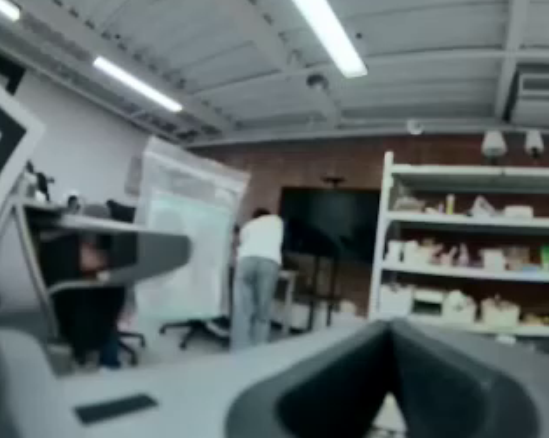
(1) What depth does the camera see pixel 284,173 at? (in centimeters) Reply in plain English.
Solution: Estimated at 372 cm.
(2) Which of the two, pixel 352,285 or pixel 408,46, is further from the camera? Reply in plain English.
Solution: Pixel 352,285 is the more distant one.
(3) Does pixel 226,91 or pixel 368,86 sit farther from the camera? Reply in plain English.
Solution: It would be pixel 226,91.
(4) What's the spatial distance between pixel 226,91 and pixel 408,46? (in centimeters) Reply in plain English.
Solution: Approximately 254 cm.
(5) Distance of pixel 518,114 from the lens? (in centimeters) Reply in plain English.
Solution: It's 160 cm away.
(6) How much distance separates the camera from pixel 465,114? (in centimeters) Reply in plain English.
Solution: 235 cm from the camera.
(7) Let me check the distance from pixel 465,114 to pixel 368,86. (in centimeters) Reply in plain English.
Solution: That's roughly 125 cm.
